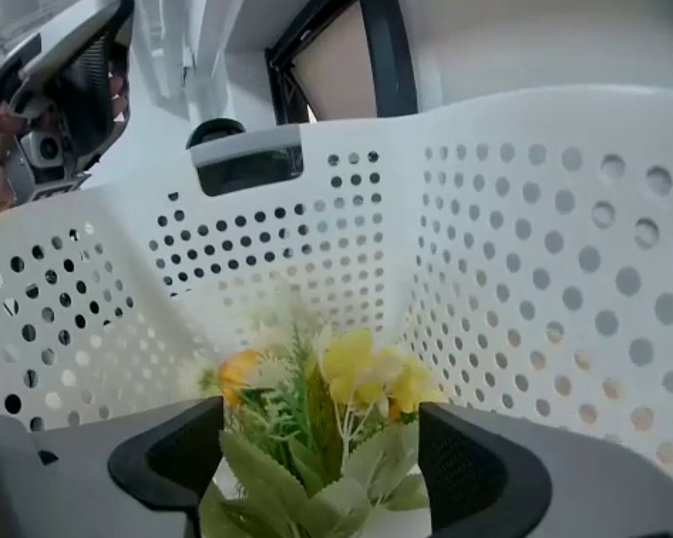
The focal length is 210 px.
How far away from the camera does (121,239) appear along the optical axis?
125 millimetres

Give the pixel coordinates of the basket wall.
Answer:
(572, 258)

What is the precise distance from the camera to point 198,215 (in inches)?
5.75

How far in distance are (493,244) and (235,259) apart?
0.583 feet

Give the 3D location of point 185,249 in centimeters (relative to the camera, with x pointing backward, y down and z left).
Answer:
(-15.1, -1.8, 12.1)

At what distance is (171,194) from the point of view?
0.446ft

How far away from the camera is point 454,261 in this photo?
0.136 m

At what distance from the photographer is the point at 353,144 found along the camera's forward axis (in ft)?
0.511

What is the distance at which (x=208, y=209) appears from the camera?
5.77 inches

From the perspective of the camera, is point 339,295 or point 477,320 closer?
point 477,320

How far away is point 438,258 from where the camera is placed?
0.152m

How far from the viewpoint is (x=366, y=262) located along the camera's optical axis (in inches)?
7.49

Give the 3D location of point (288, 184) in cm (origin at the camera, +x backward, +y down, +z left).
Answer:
(-15.6, -6.4, 3.5)

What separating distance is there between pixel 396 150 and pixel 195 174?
0.152 meters

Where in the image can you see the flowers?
[350,363]

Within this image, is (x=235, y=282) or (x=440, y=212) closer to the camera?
(x=440, y=212)

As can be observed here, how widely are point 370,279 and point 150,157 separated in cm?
252.2

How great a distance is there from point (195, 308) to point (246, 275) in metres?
0.060
